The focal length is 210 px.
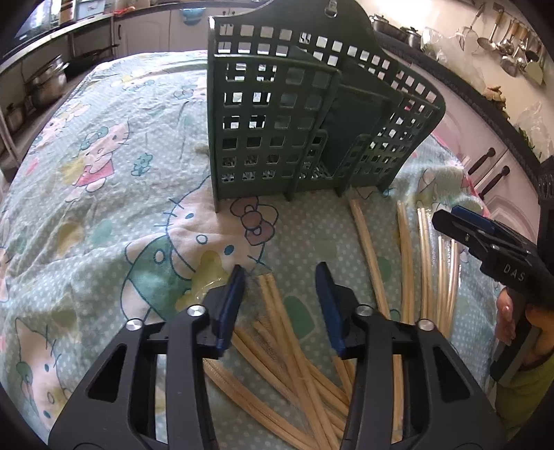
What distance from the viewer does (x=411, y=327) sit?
0.07 metres

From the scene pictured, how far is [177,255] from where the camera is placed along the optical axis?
0.387 feet

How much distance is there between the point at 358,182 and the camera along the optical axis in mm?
187

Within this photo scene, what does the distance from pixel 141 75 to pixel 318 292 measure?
0.44 metres

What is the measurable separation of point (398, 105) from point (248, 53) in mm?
110

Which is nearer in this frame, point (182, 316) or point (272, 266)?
point (182, 316)

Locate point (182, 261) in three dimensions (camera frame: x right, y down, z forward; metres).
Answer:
(-0.056, 0.024, 0.118)

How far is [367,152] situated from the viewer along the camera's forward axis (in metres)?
0.15

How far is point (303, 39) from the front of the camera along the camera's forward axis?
0.402 ft

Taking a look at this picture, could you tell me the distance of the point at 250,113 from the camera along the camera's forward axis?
0.322ft

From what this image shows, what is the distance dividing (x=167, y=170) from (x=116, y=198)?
1.95 inches

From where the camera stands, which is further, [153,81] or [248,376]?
[153,81]

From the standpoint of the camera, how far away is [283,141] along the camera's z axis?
0.12 m

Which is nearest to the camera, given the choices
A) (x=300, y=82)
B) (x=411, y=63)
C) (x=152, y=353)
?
(x=152, y=353)

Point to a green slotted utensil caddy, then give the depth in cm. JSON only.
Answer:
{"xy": [277, 132], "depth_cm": 11.4}

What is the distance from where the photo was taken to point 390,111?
112 millimetres

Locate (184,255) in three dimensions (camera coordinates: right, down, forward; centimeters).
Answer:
(-5.5, 2.1, 12.0)
